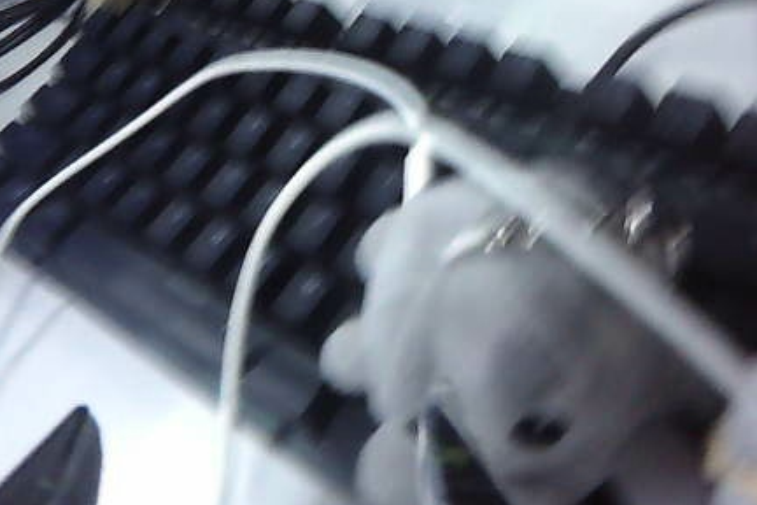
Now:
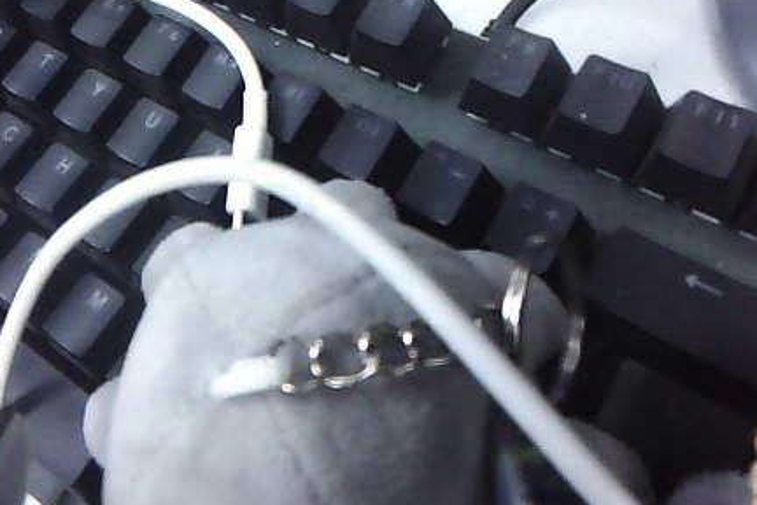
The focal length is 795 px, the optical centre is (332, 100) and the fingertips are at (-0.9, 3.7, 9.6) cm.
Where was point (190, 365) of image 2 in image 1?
[422, 250]
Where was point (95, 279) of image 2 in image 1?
[306, 274]
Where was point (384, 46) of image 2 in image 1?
[511, 96]
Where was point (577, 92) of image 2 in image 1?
[660, 120]
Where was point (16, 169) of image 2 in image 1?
[241, 201]
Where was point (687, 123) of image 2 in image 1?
[743, 133]
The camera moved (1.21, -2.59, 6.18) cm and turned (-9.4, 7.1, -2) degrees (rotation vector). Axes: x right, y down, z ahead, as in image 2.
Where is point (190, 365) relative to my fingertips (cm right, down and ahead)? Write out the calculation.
Match in image 1: (422, 250)
Lens distortion: small
Without the rotation = (422, 250) rotated by (9.4, -7.1, 2) degrees = (319, 118)
Parallax in y = 118 - 365 = -247 px
Pixels from centre = 118 - 100 = 18 px
Depth = (focal length × move down - pixels from centre × move ahead) / parallax = (795 × (-2.59) - 18 × 6.18) / (-247) = (-2059.05 - 111.24) / (-247) = -2170.29 / (-247) = 8.8 cm
Right of the camera = (x - centre x) × depth / focal length = (190 - 332) × 8.8 / 795 = -1.6 cm
Down from the camera = (y - centre y) × depth / focal length = (365 - 100) × 8.8 / 795 = 2.9 cm
Offset = (right, down, depth) - fingertips = (-1.6, 2.9, 8.8) - (-0.9, 3.7, 9.6) = (-0.7, -0.8, -0.8) cm
Between the fingers? maybe
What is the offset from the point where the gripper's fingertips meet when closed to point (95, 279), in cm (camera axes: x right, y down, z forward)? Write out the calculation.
Match in image 1: (306, 274)
Lens distortion: small
Without the rotation = (306, 274) rotated by (9.4, -7.1, 2) degrees = (204, 139)
Parallax in y = 139 - 279 = -140 px
Pixels from centre = 139 - 100 = 39 px
Depth = (focal length × move down - pixels from centre × move ahead) / parallax = (795 × (-2.59) - 39 × 6.18) / (-140) = (-2059.05 - 241.02) / (-140) = -2300.07 / (-140) = 16.4 cm
Right of the camera = (x - centre x) × depth / focal length = (95 - 332) × 16.4 / 795 = -4.9 cm
Down from the camera = (y - centre y) × depth / focal length = (279 - 100) × 16.4 / 795 = 3.7 cm
Offset = (right, down, depth) - fingertips = (-4.9, 3.7, 16.4) - (-0.9, 3.7, 9.6) = (-4.0, 0.0, 6.8) cm
Between the fingers? no
